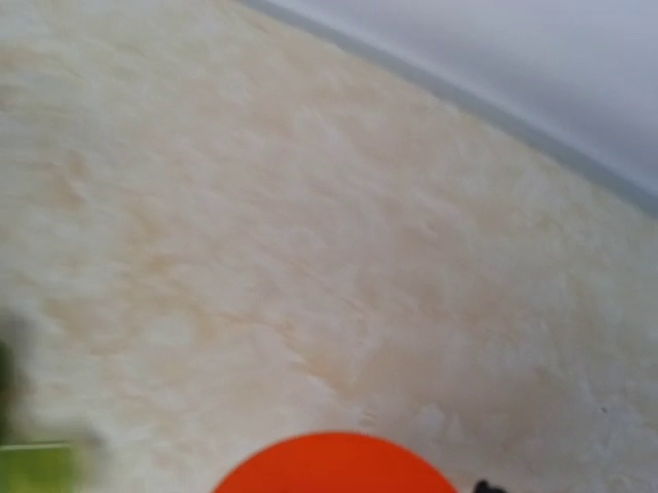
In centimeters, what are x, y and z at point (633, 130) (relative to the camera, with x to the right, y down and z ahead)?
(21.3, -8.0, 32.5)

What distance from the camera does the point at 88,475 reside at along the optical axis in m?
0.23

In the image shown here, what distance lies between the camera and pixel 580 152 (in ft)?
1.16

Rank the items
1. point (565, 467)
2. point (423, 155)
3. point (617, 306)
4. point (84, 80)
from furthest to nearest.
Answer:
point (84, 80), point (423, 155), point (617, 306), point (565, 467)

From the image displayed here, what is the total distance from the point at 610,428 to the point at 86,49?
0.44 meters

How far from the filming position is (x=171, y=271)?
0.937ft

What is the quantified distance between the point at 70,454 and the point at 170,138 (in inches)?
8.06

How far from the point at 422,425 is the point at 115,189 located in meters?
0.23

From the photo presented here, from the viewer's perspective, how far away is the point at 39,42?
0.39 meters

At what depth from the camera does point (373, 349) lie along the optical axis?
0.879 feet

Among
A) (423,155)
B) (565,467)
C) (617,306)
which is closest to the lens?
(565,467)

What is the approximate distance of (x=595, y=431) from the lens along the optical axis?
248 mm

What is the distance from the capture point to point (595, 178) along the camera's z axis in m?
0.34

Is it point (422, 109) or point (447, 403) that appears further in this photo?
point (422, 109)

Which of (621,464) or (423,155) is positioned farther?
(423,155)

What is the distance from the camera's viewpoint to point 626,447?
0.24 metres

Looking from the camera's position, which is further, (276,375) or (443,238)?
(443,238)

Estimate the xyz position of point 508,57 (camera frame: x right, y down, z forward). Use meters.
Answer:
(0.131, -0.135, 0.348)

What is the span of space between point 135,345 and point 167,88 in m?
0.19

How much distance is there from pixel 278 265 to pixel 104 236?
10.5cm

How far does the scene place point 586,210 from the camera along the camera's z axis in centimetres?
31.9

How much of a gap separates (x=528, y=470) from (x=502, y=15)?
11.14 inches

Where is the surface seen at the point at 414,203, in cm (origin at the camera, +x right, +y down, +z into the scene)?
(5.5, -2.6, 31.5)
